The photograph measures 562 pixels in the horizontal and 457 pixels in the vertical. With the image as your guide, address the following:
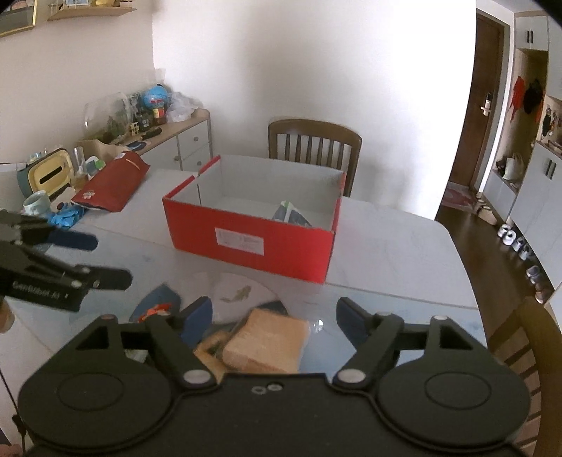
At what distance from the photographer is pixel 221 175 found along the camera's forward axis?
571 millimetres

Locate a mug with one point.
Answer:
(37,203)

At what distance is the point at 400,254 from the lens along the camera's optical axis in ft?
1.505

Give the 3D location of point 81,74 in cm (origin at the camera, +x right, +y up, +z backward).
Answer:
(-80.1, 68.1, -68.3)

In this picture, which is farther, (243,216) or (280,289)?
(280,289)

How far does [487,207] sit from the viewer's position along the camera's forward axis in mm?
1943

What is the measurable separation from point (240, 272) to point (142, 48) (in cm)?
134.3

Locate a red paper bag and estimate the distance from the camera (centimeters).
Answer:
(112,182), 58.9 centimeters

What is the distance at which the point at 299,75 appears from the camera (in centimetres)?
101.9

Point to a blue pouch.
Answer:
(158, 302)

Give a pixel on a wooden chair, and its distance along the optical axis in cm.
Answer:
[314, 147], 120.9 cm

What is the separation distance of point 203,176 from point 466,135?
2934 mm

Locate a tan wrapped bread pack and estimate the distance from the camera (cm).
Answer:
[267, 339], 27.3 cm

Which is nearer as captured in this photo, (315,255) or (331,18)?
(315,255)

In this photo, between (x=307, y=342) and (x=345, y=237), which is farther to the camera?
(x=345, y=237)

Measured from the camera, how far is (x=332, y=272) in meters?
0.422

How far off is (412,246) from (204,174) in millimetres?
444

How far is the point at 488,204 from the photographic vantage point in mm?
2039

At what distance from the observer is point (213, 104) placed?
119.9 centimetres

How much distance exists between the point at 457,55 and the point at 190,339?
134.7cm

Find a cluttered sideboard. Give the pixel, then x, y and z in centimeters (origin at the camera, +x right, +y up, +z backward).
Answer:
(168, 136), at (-44.5, 42.7, -96.5)

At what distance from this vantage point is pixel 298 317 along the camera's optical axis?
1.159 feet

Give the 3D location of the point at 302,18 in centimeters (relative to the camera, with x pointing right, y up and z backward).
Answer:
(11.6, 96.6, -83.5)
